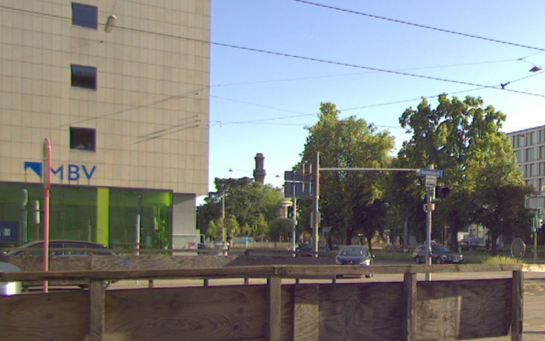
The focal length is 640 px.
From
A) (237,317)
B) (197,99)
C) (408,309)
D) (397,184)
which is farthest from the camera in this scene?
(397,184)

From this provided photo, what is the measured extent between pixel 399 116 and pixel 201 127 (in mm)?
31352

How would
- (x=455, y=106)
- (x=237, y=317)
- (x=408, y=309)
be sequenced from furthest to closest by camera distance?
(x=455, y=106) → (x=408, y=309) → (x=237, y=317)

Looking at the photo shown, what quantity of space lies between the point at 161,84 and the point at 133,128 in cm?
301

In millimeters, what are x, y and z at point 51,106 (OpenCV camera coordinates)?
(-11643, -3191, 38641)

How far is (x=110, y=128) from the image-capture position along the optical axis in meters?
39.5

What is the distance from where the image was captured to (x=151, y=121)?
40.2 meters

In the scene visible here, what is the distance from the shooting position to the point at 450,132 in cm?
6628

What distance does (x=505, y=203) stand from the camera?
5545 centimetres

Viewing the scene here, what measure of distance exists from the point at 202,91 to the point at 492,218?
31515 millimetres

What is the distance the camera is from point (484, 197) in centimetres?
5615

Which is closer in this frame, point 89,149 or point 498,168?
point 89,149

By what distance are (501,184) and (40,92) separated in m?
38.2

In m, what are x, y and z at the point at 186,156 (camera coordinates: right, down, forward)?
(-4.92, -0.69, 40.73)

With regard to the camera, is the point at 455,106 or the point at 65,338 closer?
the point at 65,338

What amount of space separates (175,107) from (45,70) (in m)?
6.86

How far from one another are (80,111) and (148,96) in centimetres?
375

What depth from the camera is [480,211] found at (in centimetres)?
5786

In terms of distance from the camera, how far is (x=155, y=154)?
40.1 m

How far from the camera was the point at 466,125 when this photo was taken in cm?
6533

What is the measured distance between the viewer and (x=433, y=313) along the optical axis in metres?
6.45

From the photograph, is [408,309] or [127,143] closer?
[408,309]

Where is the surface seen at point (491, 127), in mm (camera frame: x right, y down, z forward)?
(22278, -4402, 63866)
